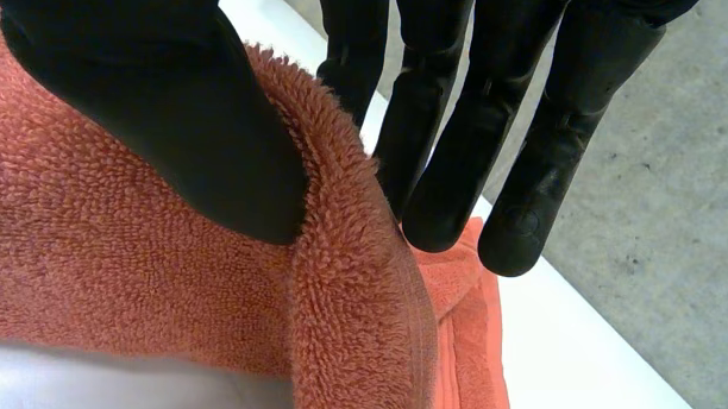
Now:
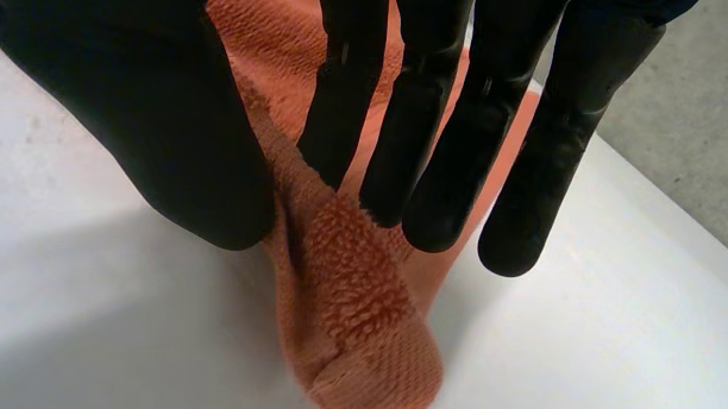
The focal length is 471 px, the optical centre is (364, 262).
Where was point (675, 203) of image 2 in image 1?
out of view
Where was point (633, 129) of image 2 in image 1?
[673, 355]
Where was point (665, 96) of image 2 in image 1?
[704, 334]
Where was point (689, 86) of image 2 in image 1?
[726, 329]
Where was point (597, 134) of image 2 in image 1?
[639, 354]
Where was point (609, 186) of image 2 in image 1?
out of view
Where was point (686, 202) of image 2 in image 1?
out of view
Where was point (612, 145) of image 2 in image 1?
[652, 366]
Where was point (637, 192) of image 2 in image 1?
out of view
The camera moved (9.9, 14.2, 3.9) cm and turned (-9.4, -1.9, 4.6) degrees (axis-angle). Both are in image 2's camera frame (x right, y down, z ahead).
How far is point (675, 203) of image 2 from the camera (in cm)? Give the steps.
Match in image 1: out of view, so can't triangulate
Depth ~ 51.3 cm
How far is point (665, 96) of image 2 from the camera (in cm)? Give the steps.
Match in image 1: (704, 334)
Lens distortion: small
Without the rotation = (704, 334) rotated by (9.4, 1.9, -4.6) degrees = (728, 229)
Shift in y = 229 - 96 = 133 px
Pixels from centre = 229 - 262 = -33 px
Depth = (focal length * move down - pixels from centre * move ahead) / shift = (471 * 14.2 - (-33) * 3.9) / 133 = (6688.2 - (-128.7)) / 133 = 6816.9 / 133 = 51.3 cm
